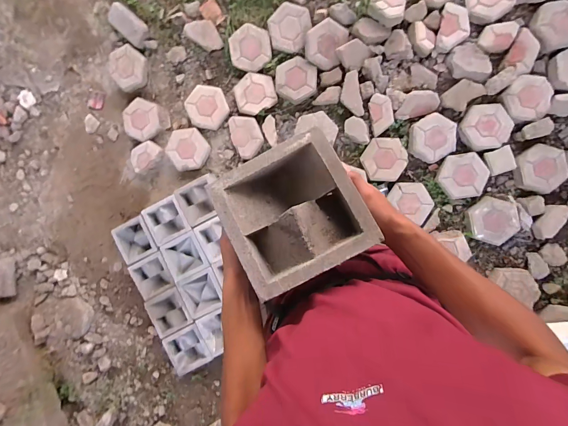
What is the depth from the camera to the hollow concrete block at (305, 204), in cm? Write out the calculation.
Edges: (232, 245), (352, 182)
True size across the line of sight ≈ 20.9 cm
Size in pixels = sqrt((352 - 232)^2 + (245 - 182)^2) = 136 px
Focal length ≈ 310 px
Depth = focal length * true size / size in pixels = 310 * 20.9 / 136 = 47.6 cm
